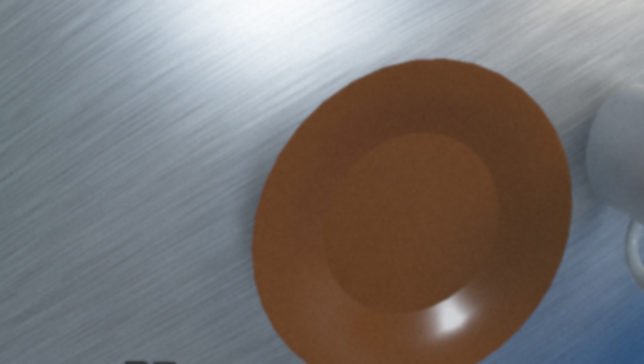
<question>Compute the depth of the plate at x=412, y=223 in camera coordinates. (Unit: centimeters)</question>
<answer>31.0 centimeters.</answer>
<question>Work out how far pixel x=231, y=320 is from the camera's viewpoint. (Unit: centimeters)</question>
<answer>30.6 centimeters.</answer>
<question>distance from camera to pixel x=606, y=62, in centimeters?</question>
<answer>31.7 centimeters.</answer>
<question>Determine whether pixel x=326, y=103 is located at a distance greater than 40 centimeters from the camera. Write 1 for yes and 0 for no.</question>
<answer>0</answer>
